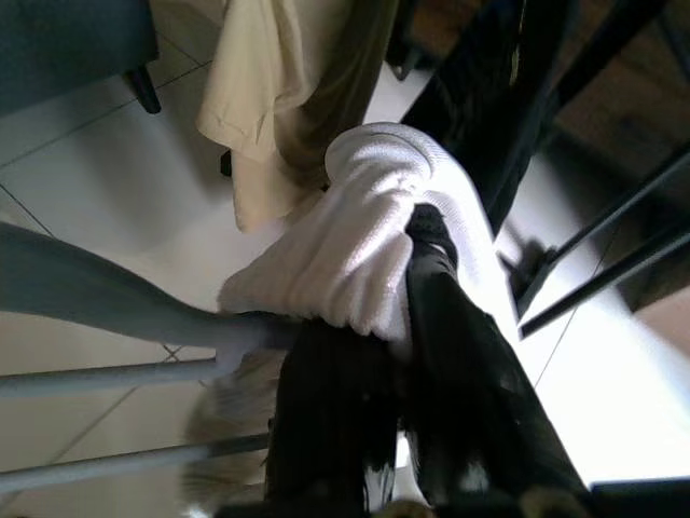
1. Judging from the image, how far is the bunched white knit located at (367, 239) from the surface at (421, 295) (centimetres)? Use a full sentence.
The distance of the bunched white knit located at (367, 239) from the surface at (421, 295) is about 1.3 centimetres.
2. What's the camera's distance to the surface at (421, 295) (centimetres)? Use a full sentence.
The surface at (421, 295) lies at roughly 6.4 centimetres from the camera.
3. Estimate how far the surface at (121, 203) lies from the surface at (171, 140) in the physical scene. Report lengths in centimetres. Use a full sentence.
From the surface at (171, 140) to the surface at (121, 203) it is 18.5 centimetres.
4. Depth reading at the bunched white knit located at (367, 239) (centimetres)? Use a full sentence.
The estimated depth of the bunched white knit located at (367, 239) from the camera is 7.0 centimetres.
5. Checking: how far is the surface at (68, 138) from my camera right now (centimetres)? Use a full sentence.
The z-distance from the camera to the surface at (68, 138) is 90.8 centimetres.
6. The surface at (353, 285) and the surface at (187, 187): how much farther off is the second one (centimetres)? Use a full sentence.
Measured from the camera, the surface at (187, 187) sits behind the surface at (353, 285) by 84.9 centimetres.
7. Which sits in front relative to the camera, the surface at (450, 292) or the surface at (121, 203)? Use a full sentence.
Of the surface at (450, 292) and the surface at (121, 203), nearest the camera position is the surface at (450, 292).
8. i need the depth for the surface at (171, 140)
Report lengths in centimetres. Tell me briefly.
The surface at (171, 140) is at a depth of 95.7 centimetres.
